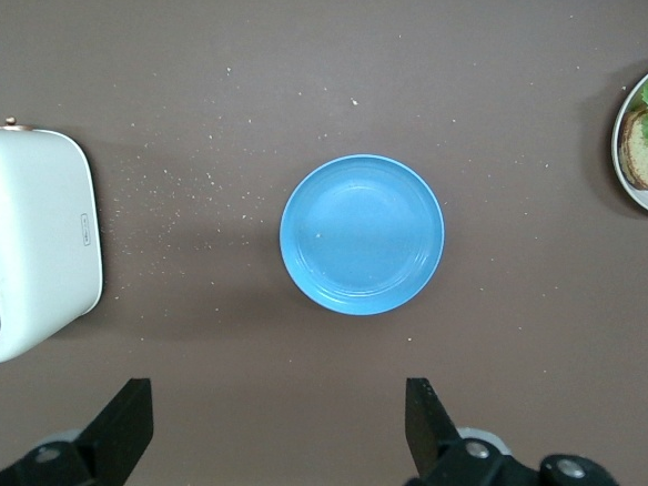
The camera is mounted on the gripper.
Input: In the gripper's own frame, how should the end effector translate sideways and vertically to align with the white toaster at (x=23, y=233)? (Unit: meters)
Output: Left 0.251 meters and up 0.034 meters.
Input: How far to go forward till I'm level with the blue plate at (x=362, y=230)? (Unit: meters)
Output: About 0.374 meters.
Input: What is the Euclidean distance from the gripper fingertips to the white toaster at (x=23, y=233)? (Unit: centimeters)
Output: About 34.2 centimeters.
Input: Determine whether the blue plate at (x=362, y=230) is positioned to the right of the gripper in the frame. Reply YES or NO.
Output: YES.
